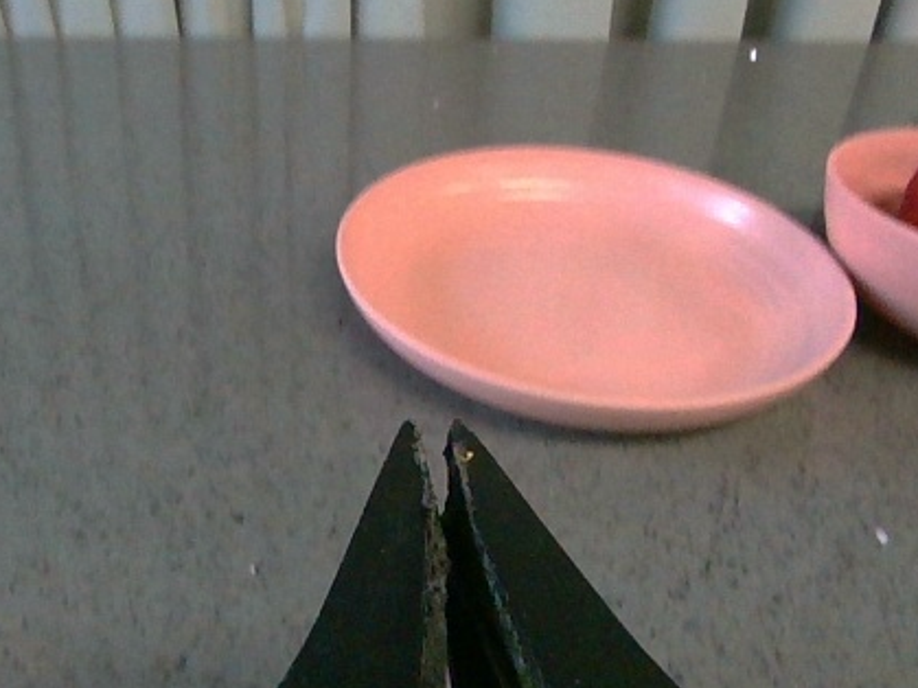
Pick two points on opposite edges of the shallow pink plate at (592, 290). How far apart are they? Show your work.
Real span: about 18.2 cm
Edge pixels: (337, 253), (851, 326)
Apparent span = sqrt((851 - 337)^2 + (326 - 253)^2) = 519 px
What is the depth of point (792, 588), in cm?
23.6
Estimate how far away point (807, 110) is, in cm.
57.3
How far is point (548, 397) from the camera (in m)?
0.265
